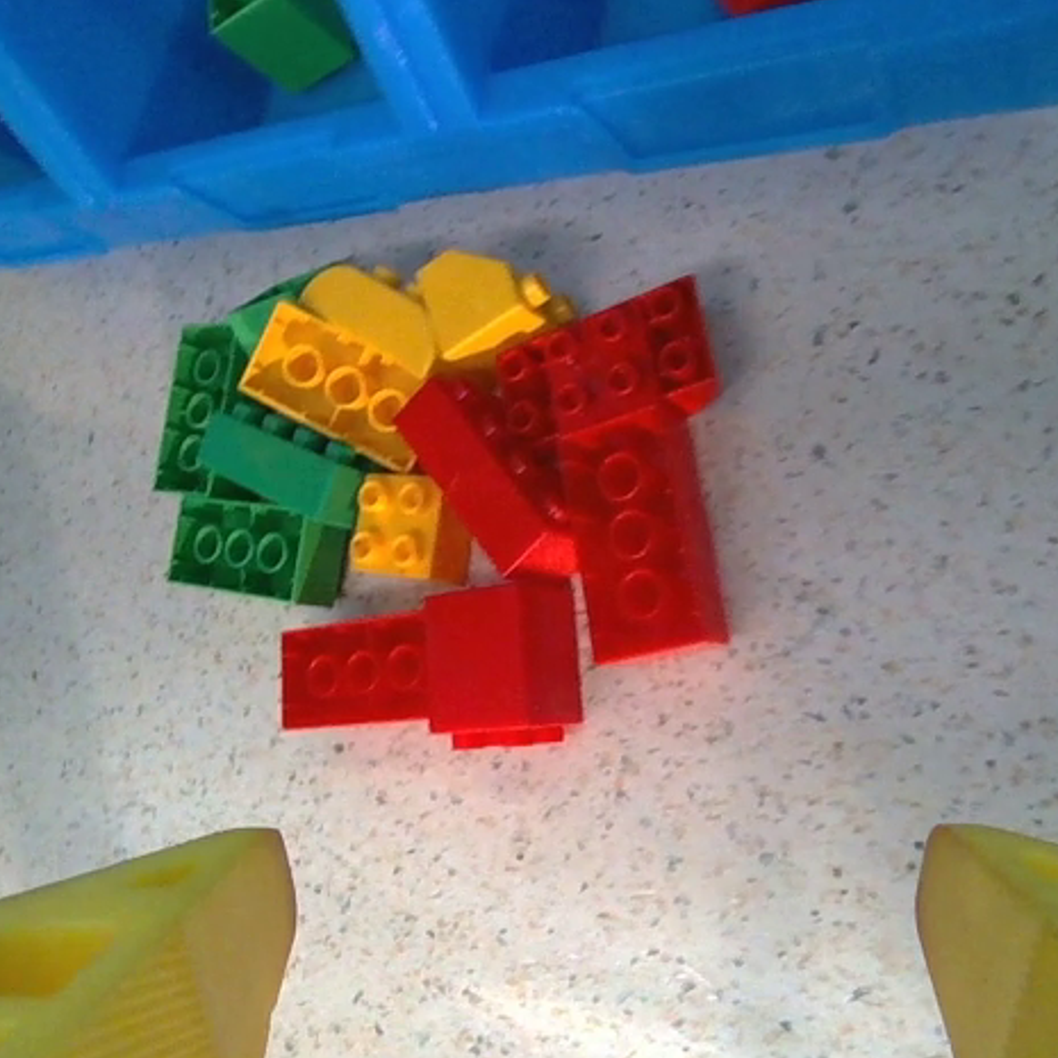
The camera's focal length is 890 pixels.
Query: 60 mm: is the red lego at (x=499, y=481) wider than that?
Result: no
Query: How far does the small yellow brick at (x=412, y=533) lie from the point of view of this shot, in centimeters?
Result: 27.0 cm
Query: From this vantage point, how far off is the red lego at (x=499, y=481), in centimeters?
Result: 24.2 cm
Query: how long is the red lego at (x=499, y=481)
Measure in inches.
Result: 2.7 in
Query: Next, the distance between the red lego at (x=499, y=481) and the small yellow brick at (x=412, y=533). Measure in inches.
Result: 1.7 in
